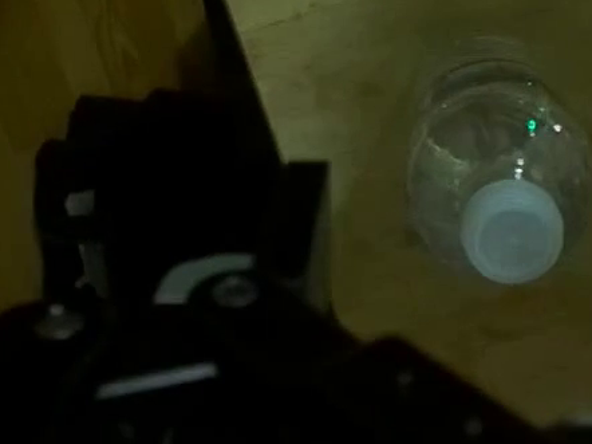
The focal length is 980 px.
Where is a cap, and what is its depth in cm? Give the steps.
Position in the image: (512, 219)
Endpoints: (512, 179), (512, 283)
Apparent size = 283 - 179 = 104 px
Actual size ≈ 2.9 cm
Depth = focal length * actual size / apparent size = 980 * 2.9 / 104 = 27.3 cm
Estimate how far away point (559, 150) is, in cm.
29.7
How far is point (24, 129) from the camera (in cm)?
140.4
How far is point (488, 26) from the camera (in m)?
0.45
